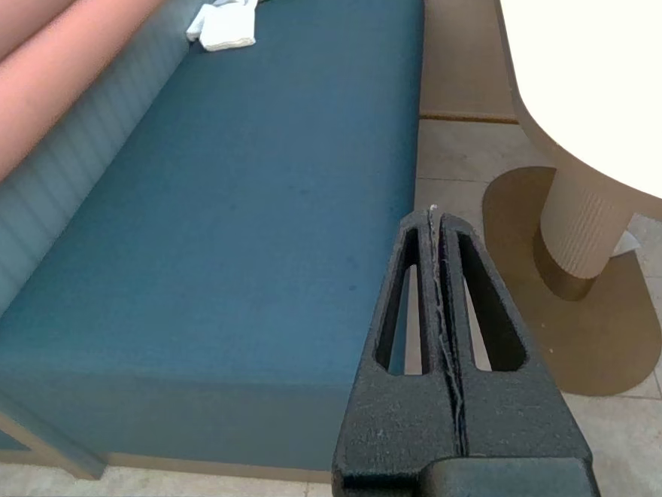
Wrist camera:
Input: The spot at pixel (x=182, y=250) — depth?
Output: Roughly 72.4 centimeters from the viewpoint.
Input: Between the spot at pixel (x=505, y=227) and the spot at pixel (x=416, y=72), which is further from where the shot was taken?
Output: The more distant is the spot at pixel (x=505, y=227).
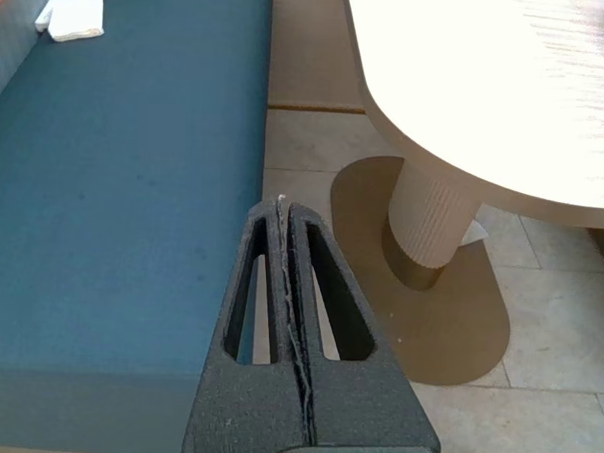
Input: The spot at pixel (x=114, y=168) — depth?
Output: Roughly 75.9 centimeters from the viewpoint.
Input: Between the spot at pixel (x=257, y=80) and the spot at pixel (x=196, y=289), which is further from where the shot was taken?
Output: The more distant is the spot at pixel (x=257, y=80).
